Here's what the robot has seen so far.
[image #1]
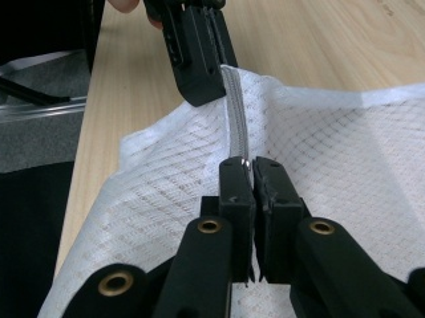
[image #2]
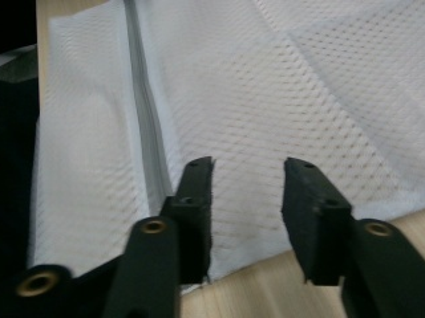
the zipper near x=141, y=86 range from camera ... 9 inches
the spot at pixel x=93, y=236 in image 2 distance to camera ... 6 inches
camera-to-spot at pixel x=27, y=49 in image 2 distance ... 55 inches
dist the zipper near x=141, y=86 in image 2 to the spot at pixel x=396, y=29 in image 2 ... 8 inches
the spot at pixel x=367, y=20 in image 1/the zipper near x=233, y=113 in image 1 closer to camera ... The zipper near x=233, y=113 in image 1
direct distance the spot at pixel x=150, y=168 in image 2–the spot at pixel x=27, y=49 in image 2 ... 62 inches
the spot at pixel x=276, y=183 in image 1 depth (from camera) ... 3 inches
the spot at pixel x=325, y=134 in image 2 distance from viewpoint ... 7 inches
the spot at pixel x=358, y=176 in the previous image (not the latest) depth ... 6 inches
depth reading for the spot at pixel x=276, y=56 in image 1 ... 9 inches
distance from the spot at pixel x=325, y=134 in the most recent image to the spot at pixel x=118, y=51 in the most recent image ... 7 inches
